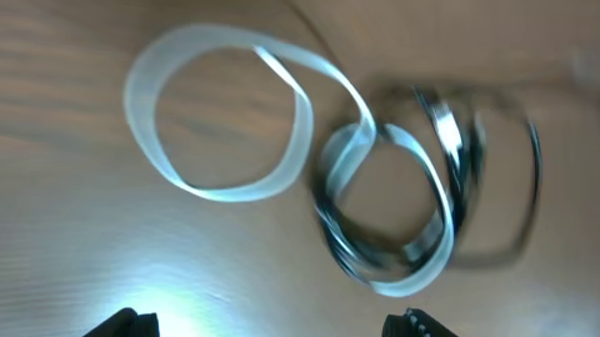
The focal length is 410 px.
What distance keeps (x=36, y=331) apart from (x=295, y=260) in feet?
0.538

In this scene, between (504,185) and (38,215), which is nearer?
(38,215)

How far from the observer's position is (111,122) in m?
0.229

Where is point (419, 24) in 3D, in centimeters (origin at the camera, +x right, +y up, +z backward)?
(8.3, 10.1, -29.5)

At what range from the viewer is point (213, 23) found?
246 mm

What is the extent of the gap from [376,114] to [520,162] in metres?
0.137

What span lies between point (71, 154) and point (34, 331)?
4.22 inches

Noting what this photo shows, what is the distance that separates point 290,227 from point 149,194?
0.094 metres

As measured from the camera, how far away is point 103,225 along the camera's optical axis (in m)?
0.232

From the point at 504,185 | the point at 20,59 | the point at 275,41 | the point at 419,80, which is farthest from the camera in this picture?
the point at 504,185

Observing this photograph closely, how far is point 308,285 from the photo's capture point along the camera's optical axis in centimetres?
28.1

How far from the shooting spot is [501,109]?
12.83 inches

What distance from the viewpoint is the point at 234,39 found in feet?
0.822

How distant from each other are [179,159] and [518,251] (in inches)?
11.17

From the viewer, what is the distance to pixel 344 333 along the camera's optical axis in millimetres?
294

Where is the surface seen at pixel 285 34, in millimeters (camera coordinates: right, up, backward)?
(-10, 85, -262)

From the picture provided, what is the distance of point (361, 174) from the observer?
0.946 feet

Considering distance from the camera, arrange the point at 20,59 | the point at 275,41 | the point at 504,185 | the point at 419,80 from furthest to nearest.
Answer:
1. the point at 504,185
2. the point at 419,80
3. the point at 275,41
4. the point at 20,59

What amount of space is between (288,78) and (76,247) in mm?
165

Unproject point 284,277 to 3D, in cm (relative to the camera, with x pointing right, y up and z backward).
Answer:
(-1.1, -7.5, -27.4)

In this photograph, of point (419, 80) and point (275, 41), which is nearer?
point (275, 41)

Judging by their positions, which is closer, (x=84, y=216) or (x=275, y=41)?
(x=84, y=216)

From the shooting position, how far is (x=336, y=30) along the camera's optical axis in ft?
0.898
